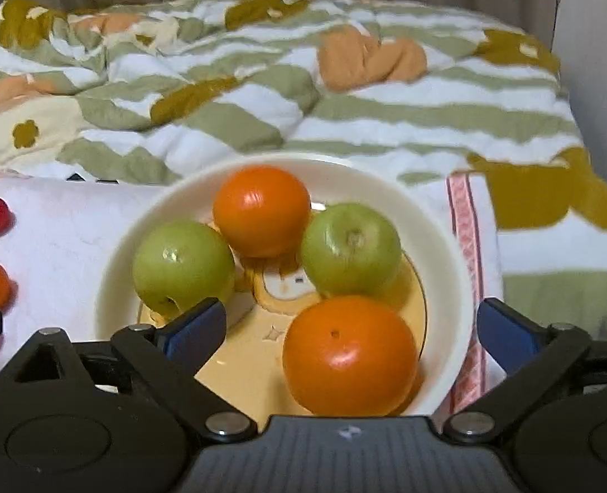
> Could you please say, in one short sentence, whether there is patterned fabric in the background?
Yes, there is patterned fabric in the background.
> How far away does the point at [447, 207] sit from the point where this was shot? [meters]
Estimated at 0.281 meters.
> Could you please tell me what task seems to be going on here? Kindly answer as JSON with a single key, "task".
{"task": "picking up or placing fruit in a dish"}
> What depth would a depth sensor at the camera report for the point at [35, 243]? [meters]
About 0.282 meters.
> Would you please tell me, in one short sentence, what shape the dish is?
The dish is round.
> whether the point at [347, 118] is farther from the viewer than the plate at [454, 274]
yes
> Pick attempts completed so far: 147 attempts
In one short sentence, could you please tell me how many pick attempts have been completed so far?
So far, 147 attempts have been completed.
